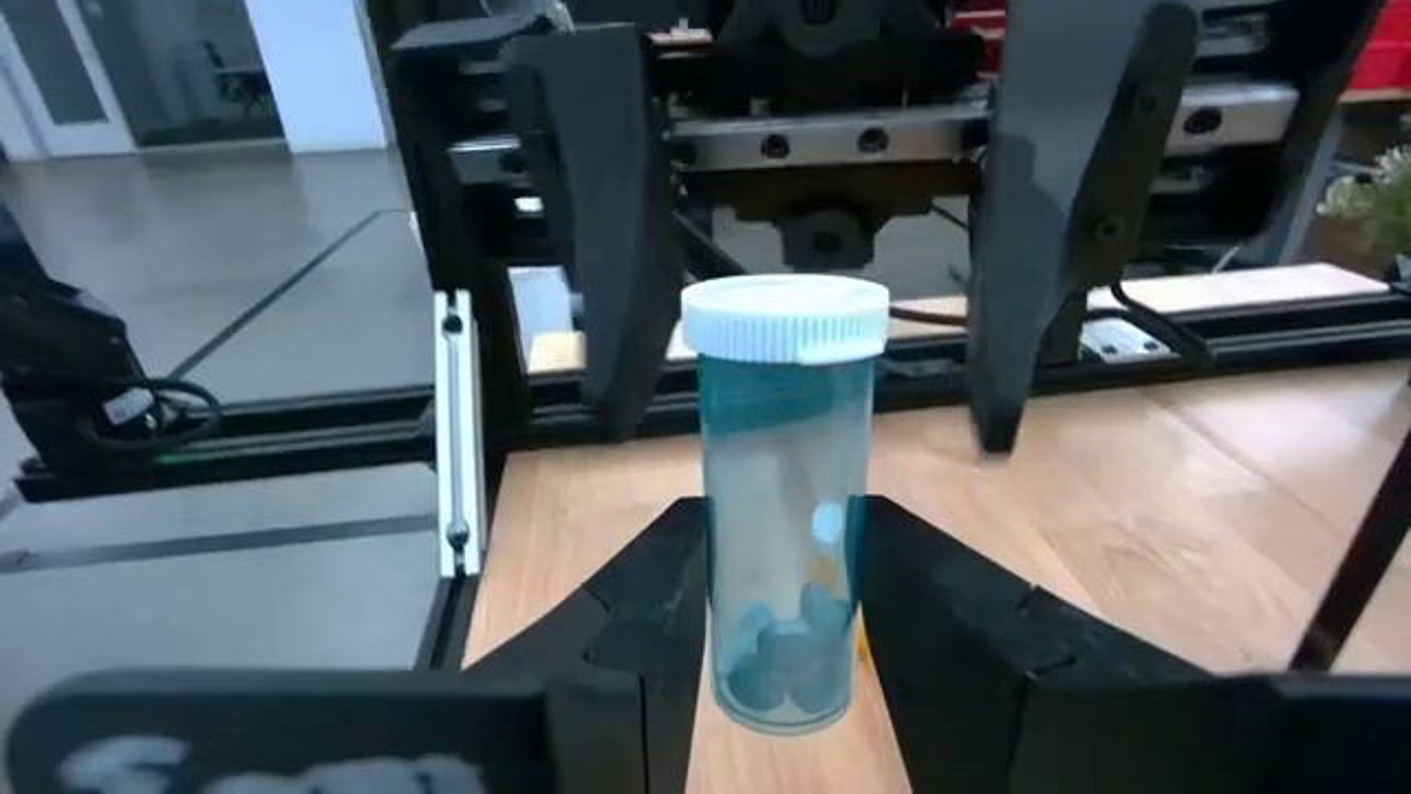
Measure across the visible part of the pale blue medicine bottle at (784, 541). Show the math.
Real span: about 6.2 cm
Edge pixels: (784, 274), (784, 733)
Span in the image = 733 - 274 = 459 px
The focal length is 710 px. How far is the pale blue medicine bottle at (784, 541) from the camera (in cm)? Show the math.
Depth = focal length * real span / span in the image = 710 * 6.2 / 459 = 9.6 cm
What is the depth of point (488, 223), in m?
0.190
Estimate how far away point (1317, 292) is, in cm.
56.0
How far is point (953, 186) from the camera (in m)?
0.161
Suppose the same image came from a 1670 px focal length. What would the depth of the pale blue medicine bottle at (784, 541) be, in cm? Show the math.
Depth = focal length * real span / span in the image = 1670 * 6.2 / 459 = 22.6 cm
